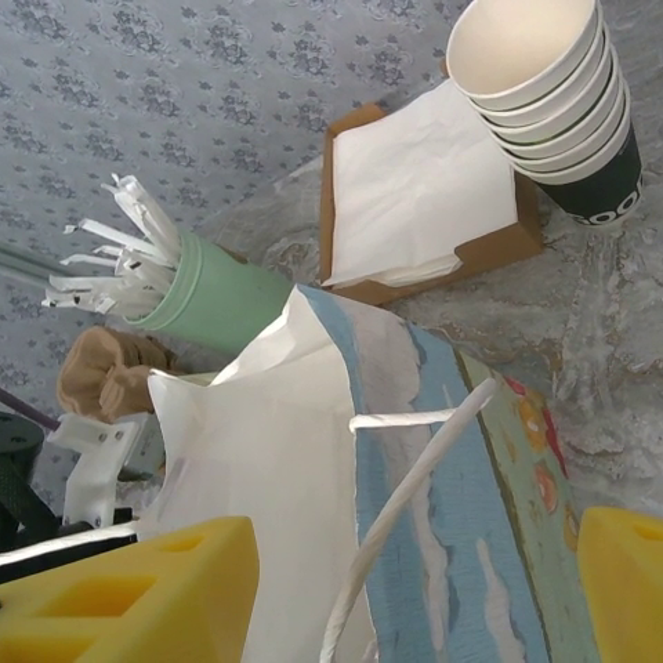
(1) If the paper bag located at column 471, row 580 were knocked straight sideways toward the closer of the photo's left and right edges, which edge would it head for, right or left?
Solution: right
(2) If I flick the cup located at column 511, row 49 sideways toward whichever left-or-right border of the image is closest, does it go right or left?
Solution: right
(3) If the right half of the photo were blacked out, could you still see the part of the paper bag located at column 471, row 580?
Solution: no
